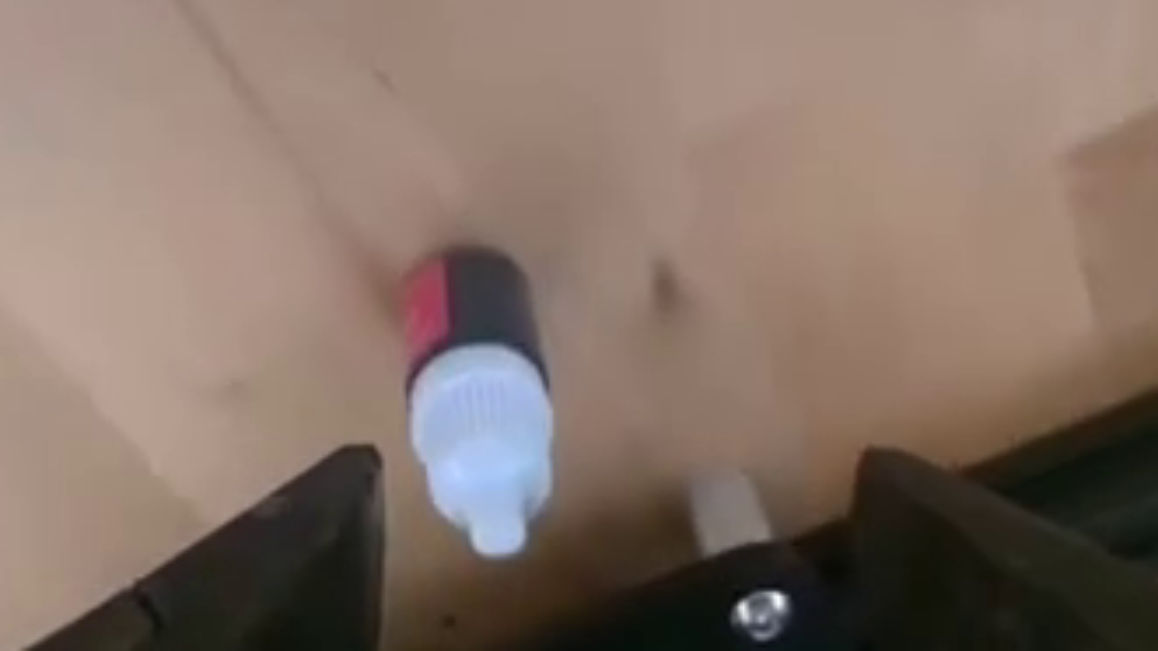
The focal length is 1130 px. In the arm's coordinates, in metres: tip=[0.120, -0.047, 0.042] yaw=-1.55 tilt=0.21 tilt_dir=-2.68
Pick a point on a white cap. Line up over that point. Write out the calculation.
White cap: pixel (484, 425)
Spot straight below the gripper: (550, 265)
Gap right in the picture ≈ -0.011 m
Gap up in the picture ≈ -0.003 m
Picture right, in the arm's axes = (cos(yaw), sin(yaw)) = (cos(-1.55), sin(-1.55)) = (0.021, -1.000)
Picture up, in the arm's axes = (-sin(yaw), cos(yaw)) = (1.000, 0.021)
Move = gap right × picture right + gap up × picture up = -0.011 × (0.021, -1.000) + (-0.003) × (1.000, 0.021) = (-0.003, 0.011) m
Target = tip + move = (0.120, -0.047) + (-0.003, 0.011) = (0.117, -0.036) m
Length of the move = √((-0.003)² + 0.011²) = 0.011 m
Lined up before moving (within 0.02 m)? 0.011 < 0.02, so yes
